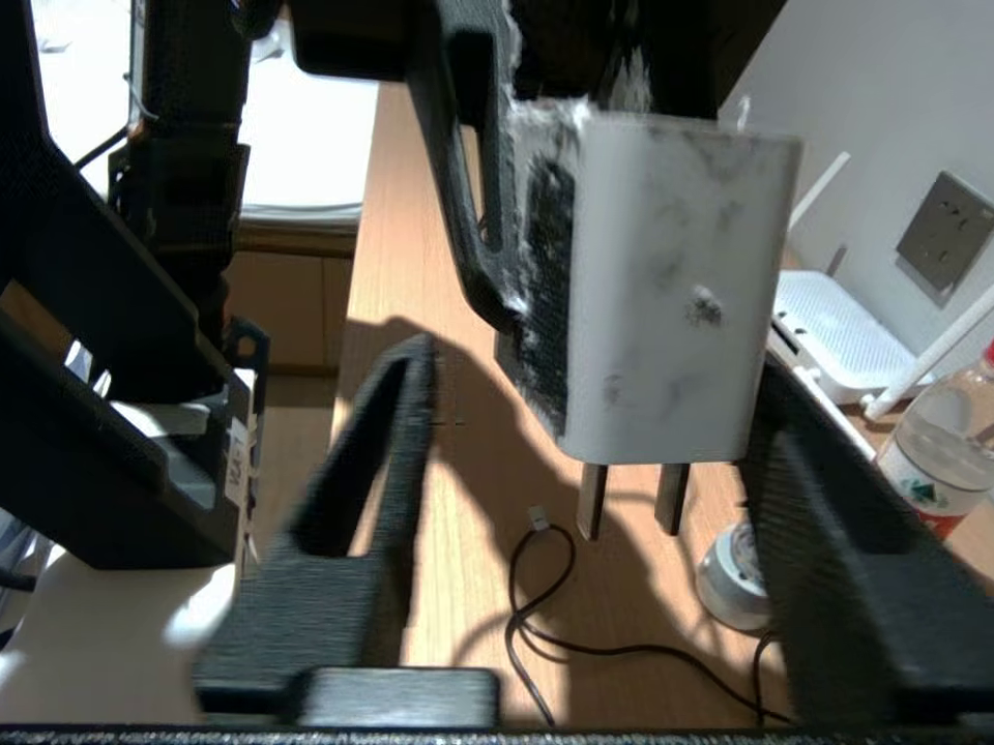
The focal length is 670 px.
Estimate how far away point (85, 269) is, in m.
0.255
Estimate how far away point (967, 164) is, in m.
0.660
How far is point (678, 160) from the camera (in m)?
0.079
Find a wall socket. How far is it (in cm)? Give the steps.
Position in the image: (947, 230)
Edges: (918, 271), (974, 192)
Span in the image = √((974 - 918)² + (271 - 192)²) = 97 px
True span ≈ 9.5 cm
Depth = focal length × true span / span in the image = 670 × 9.5 / 97 = 65.6 cm
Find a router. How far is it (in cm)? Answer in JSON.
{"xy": [831, 336], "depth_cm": 69.2}
